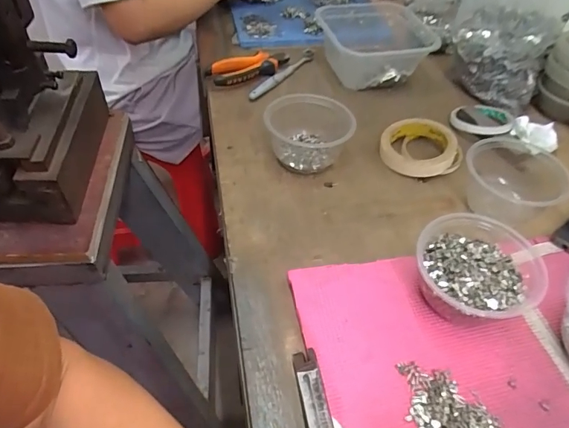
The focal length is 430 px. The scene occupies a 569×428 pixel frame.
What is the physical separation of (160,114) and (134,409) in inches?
28.20

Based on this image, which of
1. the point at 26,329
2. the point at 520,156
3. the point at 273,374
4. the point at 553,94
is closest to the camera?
the point at 26,329

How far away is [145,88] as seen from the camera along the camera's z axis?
0.87 metres

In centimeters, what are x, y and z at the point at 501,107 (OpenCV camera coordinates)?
(34.1, -16.7, 67.5)

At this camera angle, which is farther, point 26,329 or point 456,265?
point 456,265

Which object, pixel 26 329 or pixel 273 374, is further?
pixel 273 374

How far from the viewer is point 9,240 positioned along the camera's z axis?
0.52 meters

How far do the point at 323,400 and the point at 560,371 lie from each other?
0.22 meters

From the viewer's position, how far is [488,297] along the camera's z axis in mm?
386

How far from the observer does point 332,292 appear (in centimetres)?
43.0

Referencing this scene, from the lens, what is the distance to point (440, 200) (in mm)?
535

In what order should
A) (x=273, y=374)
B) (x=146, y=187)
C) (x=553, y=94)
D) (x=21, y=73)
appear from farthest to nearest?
(x=146, y=187), (x=553, y=94), (x=21, y=73), (x=273, y=374)

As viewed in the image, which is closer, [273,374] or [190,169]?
[273,374]

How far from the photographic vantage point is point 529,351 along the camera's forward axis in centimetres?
39.7

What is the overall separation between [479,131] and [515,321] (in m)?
0.30

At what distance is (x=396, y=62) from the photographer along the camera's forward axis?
67.7cm

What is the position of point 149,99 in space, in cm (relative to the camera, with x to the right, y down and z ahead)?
(-28.5, -24.1, 89.2)

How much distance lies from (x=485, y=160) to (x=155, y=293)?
963mm

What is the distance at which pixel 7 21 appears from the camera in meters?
0.44

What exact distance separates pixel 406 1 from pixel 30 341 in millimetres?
883

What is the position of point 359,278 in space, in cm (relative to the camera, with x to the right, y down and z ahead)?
(7.8, 6.6, 44.3)

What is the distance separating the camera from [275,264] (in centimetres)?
46.9

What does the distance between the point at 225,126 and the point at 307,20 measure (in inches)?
14.06
